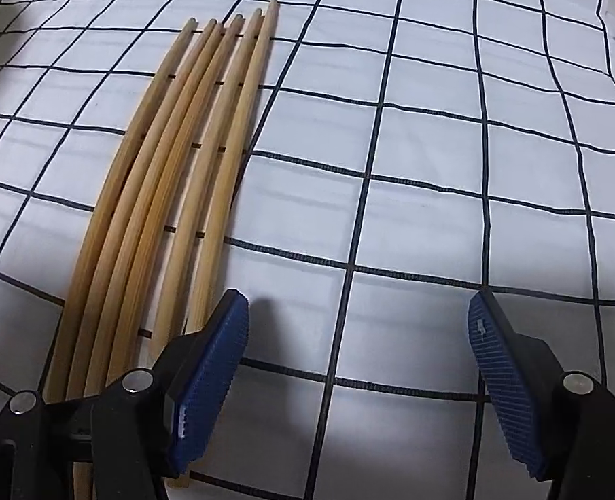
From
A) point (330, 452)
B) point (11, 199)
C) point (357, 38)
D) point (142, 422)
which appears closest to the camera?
point (142, 422)

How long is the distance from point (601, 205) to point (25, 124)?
27.7 centimetres

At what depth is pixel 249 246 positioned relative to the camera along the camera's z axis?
0.143 m

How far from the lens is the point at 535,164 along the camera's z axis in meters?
0.156

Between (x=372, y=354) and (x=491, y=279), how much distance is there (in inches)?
1.97

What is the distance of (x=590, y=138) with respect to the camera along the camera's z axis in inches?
6.34

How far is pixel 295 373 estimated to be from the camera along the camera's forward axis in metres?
0.124

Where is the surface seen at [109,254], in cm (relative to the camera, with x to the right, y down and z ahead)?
(-7.1, 0.3, 13.7)

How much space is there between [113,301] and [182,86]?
104 millimetres

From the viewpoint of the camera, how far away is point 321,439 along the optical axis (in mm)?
114

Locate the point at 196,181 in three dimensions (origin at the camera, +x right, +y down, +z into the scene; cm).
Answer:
(-4.2, -2.5, 15.2)

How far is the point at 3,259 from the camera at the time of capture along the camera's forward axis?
14.0 cm

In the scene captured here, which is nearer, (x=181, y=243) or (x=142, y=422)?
(x=142, y=422)

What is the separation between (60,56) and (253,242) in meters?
0.178

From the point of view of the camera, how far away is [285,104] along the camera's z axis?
0.174 metres

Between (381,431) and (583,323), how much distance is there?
0.268 ft

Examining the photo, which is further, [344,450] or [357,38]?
[357,38]

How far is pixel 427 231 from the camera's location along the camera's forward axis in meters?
0.145

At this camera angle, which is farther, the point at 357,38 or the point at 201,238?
the point at 357,38

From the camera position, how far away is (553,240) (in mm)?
140

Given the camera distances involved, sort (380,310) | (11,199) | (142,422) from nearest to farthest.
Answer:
(142,422) < (380,310) < (11,199)

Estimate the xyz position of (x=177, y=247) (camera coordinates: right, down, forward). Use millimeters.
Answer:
(-45, 0, 140)

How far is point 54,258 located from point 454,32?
228 mm
